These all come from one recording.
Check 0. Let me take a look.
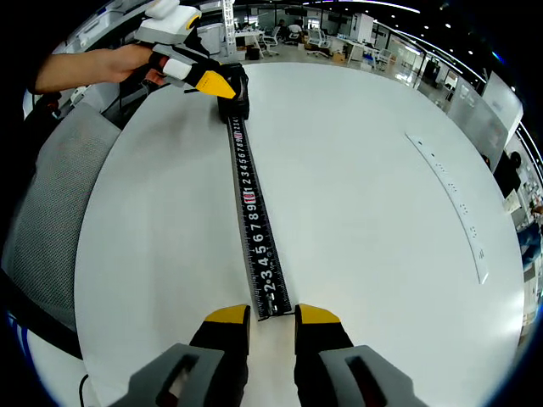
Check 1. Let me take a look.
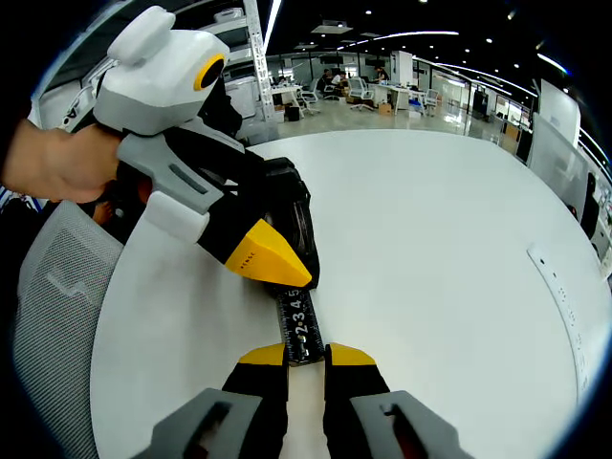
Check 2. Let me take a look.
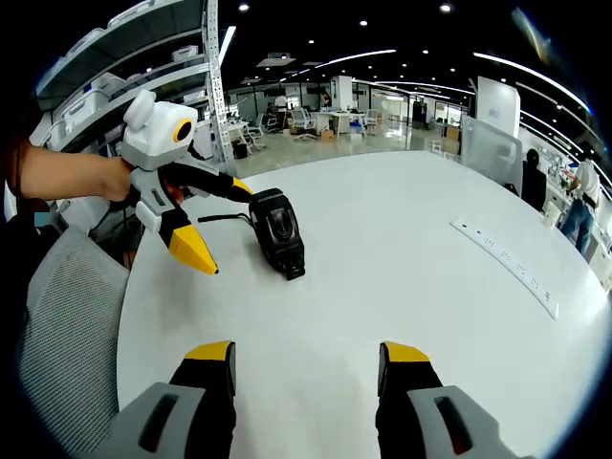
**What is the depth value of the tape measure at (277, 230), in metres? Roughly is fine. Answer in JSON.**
{"answer_m": 0.23}

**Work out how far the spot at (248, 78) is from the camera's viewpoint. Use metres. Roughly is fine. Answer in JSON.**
{"answer_m": 4.26}

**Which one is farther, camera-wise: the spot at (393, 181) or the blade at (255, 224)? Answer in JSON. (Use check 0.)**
{"answer": "spot at (393, 181)"}

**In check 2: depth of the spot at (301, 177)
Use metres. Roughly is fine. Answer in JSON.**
{"answer_m": 0.51}

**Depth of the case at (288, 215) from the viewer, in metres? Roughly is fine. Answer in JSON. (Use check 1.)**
{"answer_m": 0.13}

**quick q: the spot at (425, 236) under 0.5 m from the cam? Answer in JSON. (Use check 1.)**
{"answer": true}

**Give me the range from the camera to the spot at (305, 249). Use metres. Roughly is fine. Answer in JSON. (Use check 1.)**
{"answer_m": 0.14}

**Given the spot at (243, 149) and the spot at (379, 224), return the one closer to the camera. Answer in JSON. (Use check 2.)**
{"answer": "spot at (379, 224)"}

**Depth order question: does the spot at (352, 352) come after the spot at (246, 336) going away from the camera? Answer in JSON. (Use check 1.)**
{"answer": false}

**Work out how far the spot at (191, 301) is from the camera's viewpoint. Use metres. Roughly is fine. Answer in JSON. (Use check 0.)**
{"answer_m": 0.12}

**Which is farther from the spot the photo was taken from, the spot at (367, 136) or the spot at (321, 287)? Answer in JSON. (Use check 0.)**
{"answer": "spot at (367, 136)"}

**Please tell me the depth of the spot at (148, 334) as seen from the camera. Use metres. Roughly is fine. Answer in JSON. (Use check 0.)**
{"answer_m": 0.11}

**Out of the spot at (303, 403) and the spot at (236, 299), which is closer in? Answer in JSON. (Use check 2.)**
{"answer": "spot at (303, 403)"}

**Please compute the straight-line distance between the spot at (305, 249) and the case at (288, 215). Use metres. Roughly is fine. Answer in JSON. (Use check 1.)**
{"answer_m": 0.03}

